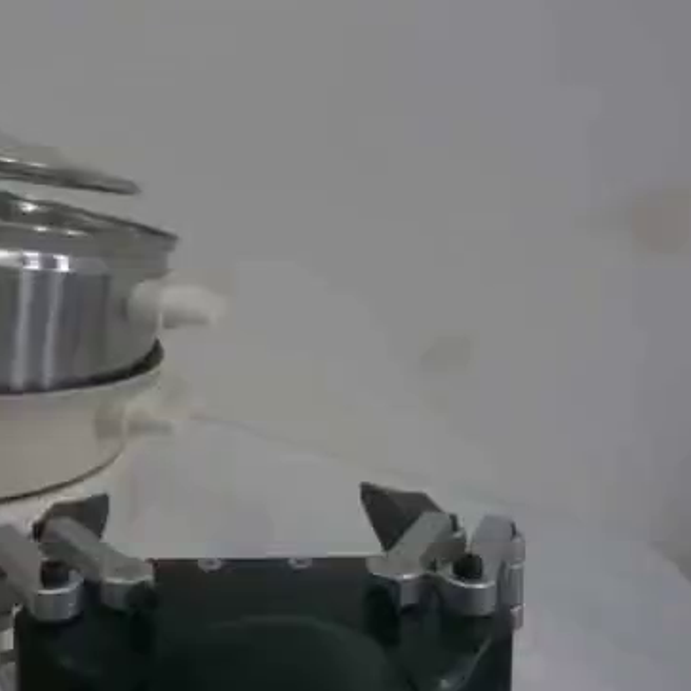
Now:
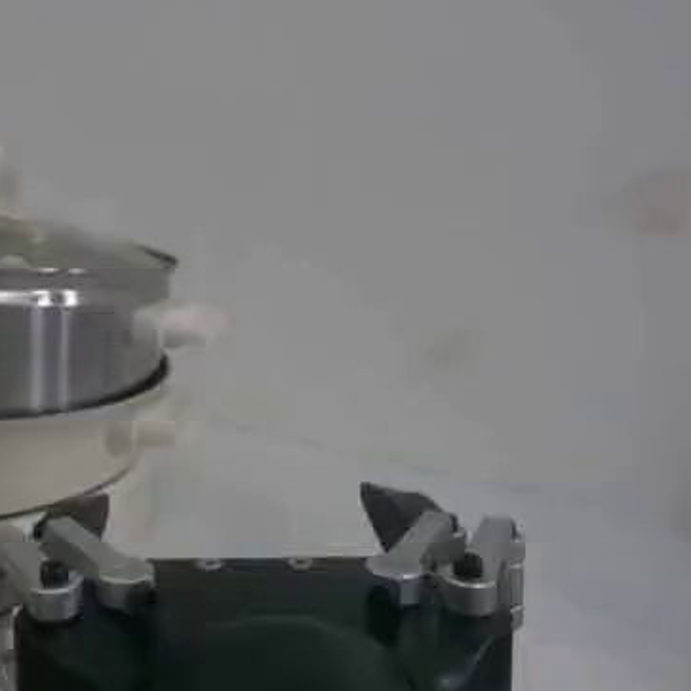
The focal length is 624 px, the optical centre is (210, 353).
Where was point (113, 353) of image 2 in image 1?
[107, 328]
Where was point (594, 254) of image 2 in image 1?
[595, 264]
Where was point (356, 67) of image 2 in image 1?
[365, 57]
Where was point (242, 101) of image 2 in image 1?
[245, 85]
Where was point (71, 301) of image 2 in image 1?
[63, 267]
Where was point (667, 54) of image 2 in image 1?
[680, 65]
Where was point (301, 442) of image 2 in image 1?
[285, 442]
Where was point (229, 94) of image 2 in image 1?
[231, 76]
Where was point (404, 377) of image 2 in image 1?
[395, 380]
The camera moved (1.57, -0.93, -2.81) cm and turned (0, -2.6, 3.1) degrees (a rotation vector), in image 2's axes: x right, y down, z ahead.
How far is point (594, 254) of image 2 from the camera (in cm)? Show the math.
Same point in image 1: (595, 264)
Lens distortion: small
Without the rotation = (595, 264) rotated by (0, 2.6, -3.1) degrees = (630, 239)
Disparity in x = 630 - 594 = 36 px
Pixels from centre = 630 - 210 = 420 px
Depth = (focal length × move right - pixels from centre × move ahead) / disparity = (624 × 1.57 - 420 × (-2.81)) / 36 = (979.68 - (-1180.2)) / 36 = 2159.88 / 36 = 60.0 cm
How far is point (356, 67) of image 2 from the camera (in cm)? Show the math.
Same point in image 1: (365, 57)
Lens distortion: small
Without the rotation = (365, 57) rotated by (0, 2.6, -3.1) degrees = (379, 45)
Disparity in x = 379 - 356 = 23 px
Pixels from centre = 379 - 210 = 169 px
Depth = (focal length × move right - pixels from centre × move ahead) / disparity = (624 × 1.57 - 169 × (-2.81)) / 23 = (979.68 - (-474.89)) / 23 = 1454.57 / 23 = 63.2 cm
